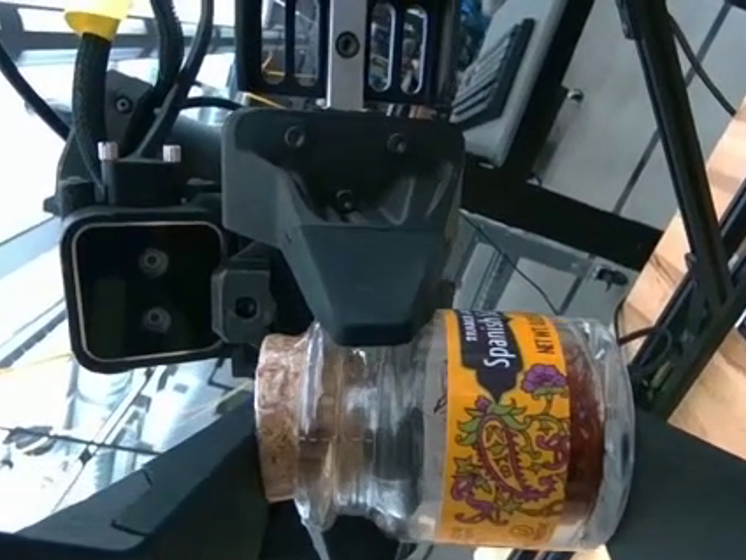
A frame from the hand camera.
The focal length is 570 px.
> how long the yellow label at <508, 387> is, in millimetres? Reply in plain English.
The longest side of the yellow label at <508, 387> is approximately 37 mm.
> Can I get the width of the cork-topped jar at <453, 436>, in millimetres? Reply in plain English.
A grasp on the cork-topped jar at <453, 436> requires a jaw opening of about 37 mm.
> Is the yellow label at <508, 387> small enough across to fit a 7 mm opening?
No.
